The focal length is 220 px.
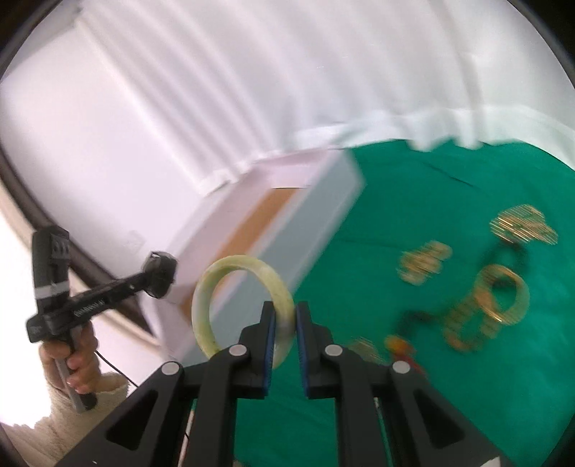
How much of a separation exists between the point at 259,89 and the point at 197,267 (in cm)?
52.1

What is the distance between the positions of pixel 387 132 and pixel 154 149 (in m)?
0.991

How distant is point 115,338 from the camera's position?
0.894 m

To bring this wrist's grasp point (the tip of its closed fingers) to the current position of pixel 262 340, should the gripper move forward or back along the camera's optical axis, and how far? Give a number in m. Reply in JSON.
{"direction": "back", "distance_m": 0.041}

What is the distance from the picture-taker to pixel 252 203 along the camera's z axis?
57.3cm

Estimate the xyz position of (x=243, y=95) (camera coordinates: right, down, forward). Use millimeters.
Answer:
(-129, -474, 561)

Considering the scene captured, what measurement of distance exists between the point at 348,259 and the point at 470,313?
195mm

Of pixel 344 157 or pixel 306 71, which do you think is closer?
pixel 344 157

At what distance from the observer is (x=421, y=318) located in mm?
207

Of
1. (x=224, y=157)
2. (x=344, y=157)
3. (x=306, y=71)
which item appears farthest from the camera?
(x=224, y=157)

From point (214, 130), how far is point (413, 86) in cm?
73.1

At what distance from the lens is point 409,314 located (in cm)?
21.9

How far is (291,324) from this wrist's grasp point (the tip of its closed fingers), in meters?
0.018

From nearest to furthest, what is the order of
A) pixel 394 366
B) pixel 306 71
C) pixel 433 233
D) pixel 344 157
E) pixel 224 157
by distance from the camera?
pixel 394 366, pixel 433 233, pixel 344 157, pixel 306 71, pixel 224 157

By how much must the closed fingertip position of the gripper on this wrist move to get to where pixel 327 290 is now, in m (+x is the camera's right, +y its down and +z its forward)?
(0.059, 0.025, 0.180)

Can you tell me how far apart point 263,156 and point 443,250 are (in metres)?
0.742

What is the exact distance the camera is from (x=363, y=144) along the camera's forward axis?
513mm

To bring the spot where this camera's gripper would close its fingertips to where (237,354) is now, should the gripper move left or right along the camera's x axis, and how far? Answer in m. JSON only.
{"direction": "left", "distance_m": 0.019}

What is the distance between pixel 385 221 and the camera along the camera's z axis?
0.328 m

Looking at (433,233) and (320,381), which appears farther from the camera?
(433,233)

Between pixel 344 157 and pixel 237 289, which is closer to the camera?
pixel 237 289

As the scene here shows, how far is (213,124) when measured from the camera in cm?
74.6

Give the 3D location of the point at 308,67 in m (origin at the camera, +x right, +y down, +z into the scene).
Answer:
(0.060, -0.466, 0.431)

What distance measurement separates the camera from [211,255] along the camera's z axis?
538 millimetres

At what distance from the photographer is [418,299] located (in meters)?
0.224

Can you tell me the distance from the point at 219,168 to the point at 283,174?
56.9cm

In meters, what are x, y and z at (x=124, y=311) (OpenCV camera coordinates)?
(-0.627, 0.250, 0.676)
